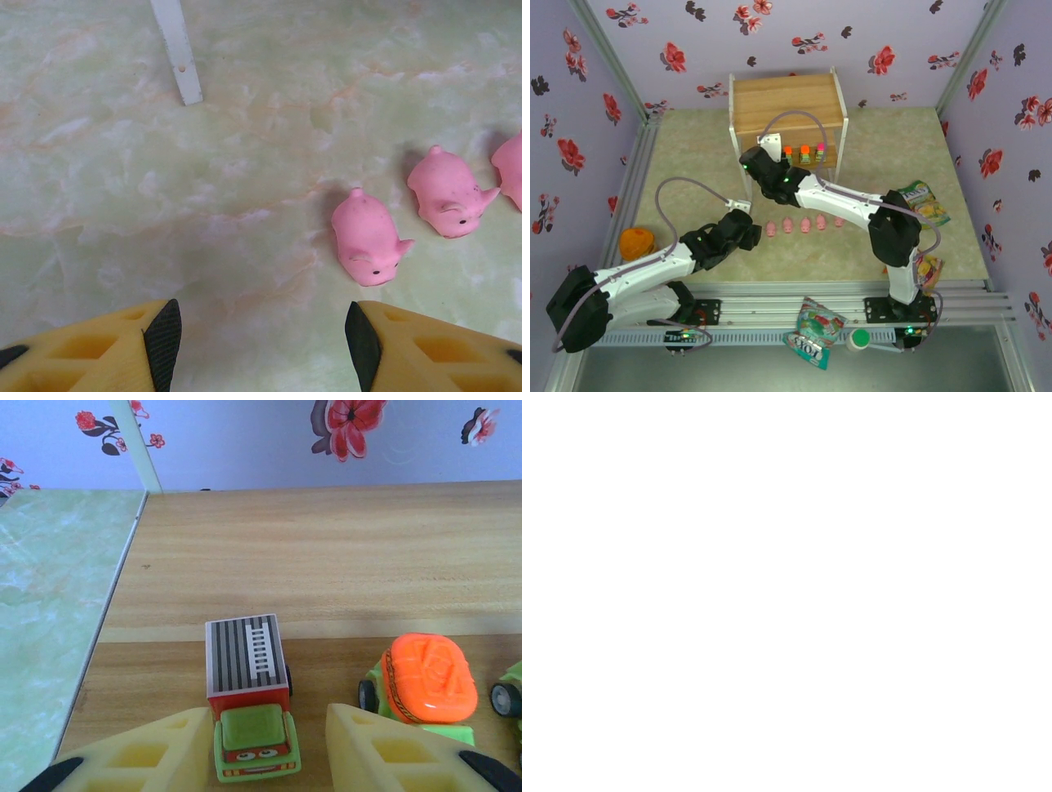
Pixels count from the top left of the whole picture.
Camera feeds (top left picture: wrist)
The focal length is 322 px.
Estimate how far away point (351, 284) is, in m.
0.17
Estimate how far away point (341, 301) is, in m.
0.17
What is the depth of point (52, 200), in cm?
17.6
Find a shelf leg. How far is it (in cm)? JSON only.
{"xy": [178, 49], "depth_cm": 15.3}
